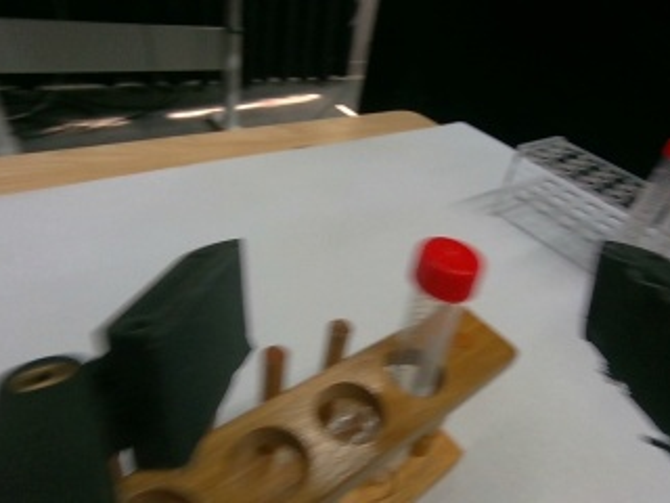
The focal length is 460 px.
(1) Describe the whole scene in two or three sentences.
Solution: A wooden rack with round holes and upright pegs holds a clear tube with a red cap, above a white tabletop with a wooden-looking edge. A pale rack with rows of holes stands at the right, near part of another clear tube with a red top. Dark gripper fingers come in from the left and right, and the background is mostly dark with some pale frame pieces.
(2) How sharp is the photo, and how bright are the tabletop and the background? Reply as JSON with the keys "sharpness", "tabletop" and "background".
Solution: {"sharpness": "blurry", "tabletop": "bright", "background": "mostly dark"}
(3) quick q: the red-capped tube near (434,315) farther from cam than the spot at (294,99)?
Solution: nope
